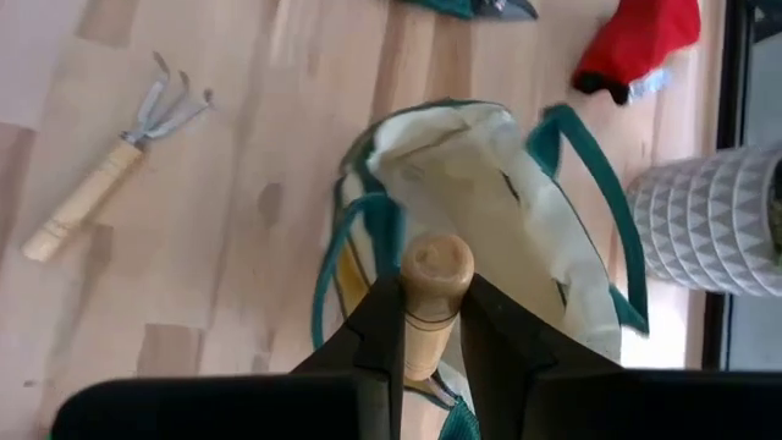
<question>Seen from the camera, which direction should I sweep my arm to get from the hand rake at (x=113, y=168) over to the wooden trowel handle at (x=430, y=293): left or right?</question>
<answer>right</answer>
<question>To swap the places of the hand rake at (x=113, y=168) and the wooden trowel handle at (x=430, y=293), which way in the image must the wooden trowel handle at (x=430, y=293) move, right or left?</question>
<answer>left</answer>
